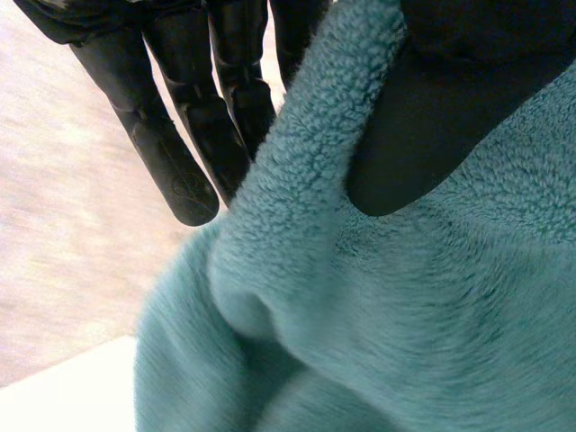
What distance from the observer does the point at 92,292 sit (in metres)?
0.485

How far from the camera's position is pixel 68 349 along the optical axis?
18.38 inches

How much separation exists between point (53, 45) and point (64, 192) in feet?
0.651

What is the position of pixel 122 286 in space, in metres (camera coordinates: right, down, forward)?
(-0.239, 0.098, 0.507)

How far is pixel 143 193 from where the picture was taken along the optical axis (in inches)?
20.78

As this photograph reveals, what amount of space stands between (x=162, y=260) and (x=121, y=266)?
5.9 cm

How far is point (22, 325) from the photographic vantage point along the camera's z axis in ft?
1.448

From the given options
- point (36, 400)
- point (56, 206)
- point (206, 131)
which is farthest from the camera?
point (56, 206)

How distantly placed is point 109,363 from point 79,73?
0.392 meters

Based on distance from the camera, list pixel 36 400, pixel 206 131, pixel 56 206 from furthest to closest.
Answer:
pixel 56 206, pixel 36 400, pixel 206 131

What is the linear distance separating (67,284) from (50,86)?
0.266 metres

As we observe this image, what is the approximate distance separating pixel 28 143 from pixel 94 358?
0.293 m

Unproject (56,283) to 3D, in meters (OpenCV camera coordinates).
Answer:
(-0.307, 0.086, 0.463)

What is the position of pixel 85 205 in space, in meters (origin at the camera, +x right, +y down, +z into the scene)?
(-0.281, -0.019, 0.485)

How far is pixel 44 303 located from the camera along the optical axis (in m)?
0.455

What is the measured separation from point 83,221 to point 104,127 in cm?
13.8

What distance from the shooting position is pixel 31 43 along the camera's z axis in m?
0.458

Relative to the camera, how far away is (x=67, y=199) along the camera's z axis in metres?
0.473

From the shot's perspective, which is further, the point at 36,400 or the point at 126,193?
the point at 126,193

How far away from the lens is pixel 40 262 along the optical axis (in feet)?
1.491

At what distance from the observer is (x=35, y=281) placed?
451 millimetres
